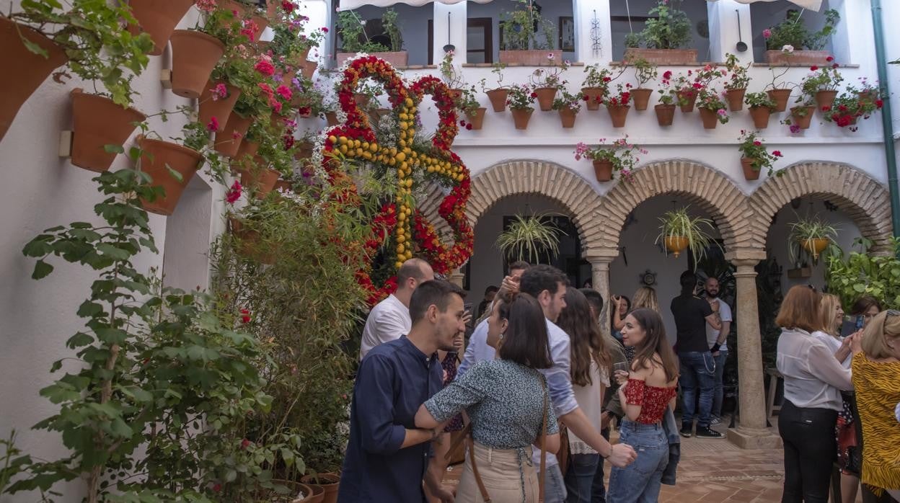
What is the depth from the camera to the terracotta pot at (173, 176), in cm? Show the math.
Edge pixels: (168, 141), (168, 215)
Actual size across the line of sight ≈ 28.6 cm
Size in the image = 215 - 141 = 74 px
Focal length ≈ 700 px
Depth = focal length · actual size / size in the image = 700 · 28.6 / 74 = 270.5 cm
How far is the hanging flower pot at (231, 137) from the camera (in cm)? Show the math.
Edge pixels: (240, 114), (221, 154)
Actual size across the line of sight ≈ 24.5 cm
Size in the image = √((240 - 221)² + (154 - 114)²) = 44 px
Depth = focal length · actual size / size in the image = 700 · 24.5 / 44 = 389.8 cm
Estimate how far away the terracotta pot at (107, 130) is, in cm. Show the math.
Edge pixels: (101, 95), (101, 172)
Actual size across the line of sight ≈ 24.4 cm
Size in the image = 172 - 95 = 77 px
Depth = focal length · actual size / size in the image = 700 · 24.4 / 77 = 221.8 cm
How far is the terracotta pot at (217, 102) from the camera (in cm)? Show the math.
Edge pixels: (226, 82), (206, 125)
Actual size across the line of sight ≈ 24.0 cm
Size in the image = √((226 - 206)² + (125 - 82)²) = 47 px
Depth = focal length · actual size / size in the image = 700 · 24.0 / 47 = 357.4 cm
